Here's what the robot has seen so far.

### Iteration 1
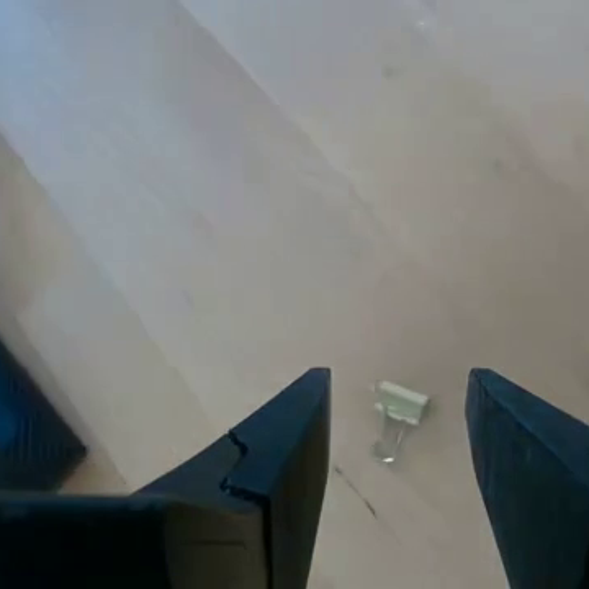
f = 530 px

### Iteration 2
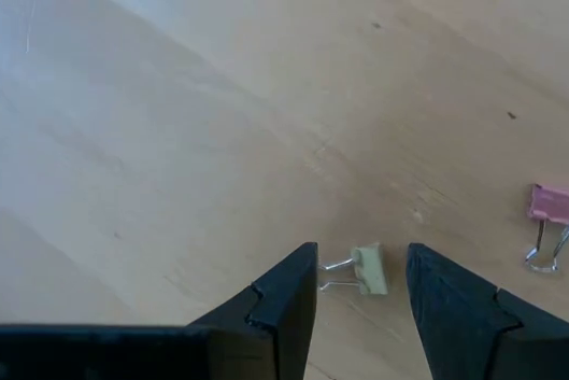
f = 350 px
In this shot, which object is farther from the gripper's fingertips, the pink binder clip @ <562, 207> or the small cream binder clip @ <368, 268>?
The pink binder clip.
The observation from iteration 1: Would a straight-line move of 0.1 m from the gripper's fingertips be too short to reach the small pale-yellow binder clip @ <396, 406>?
No.
